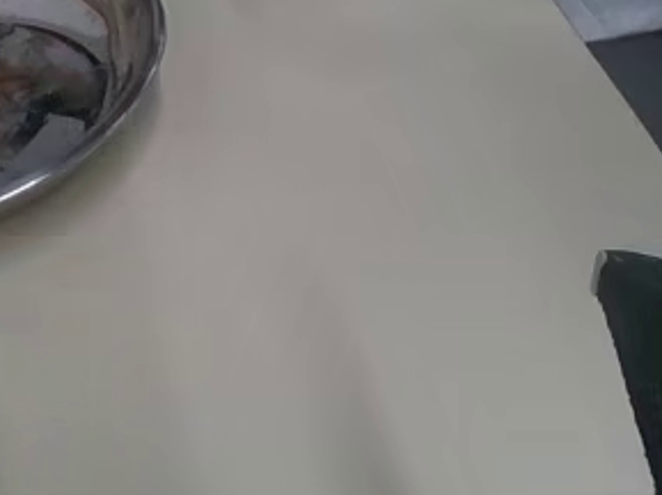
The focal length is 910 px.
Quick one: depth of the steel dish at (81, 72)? around 277 millimeters
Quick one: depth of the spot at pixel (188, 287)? around 229 millimeters
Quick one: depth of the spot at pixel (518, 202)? around 249 millimeters
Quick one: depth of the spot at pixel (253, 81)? around 283 millimeters
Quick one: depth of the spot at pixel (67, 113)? around 265 millimeters
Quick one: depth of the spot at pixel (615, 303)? around 99 millimeters
